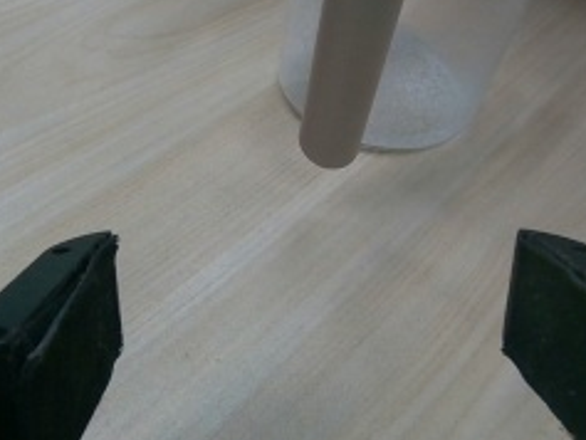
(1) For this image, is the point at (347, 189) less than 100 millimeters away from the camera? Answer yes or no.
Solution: No
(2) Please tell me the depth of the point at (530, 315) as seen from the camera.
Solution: 92 millimeters
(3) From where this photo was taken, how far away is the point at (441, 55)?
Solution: 165 millimeters
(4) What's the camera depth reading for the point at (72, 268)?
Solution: 78 millimeters
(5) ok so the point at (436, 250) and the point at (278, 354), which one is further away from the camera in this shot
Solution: The point at (436, 250)
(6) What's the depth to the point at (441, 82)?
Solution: 174 millimeters
